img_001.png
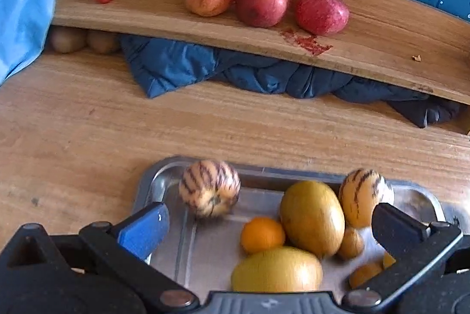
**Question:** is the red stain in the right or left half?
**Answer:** right

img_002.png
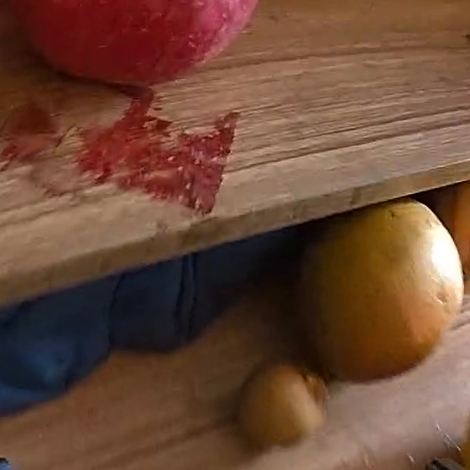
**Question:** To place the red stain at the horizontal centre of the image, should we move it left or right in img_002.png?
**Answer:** right

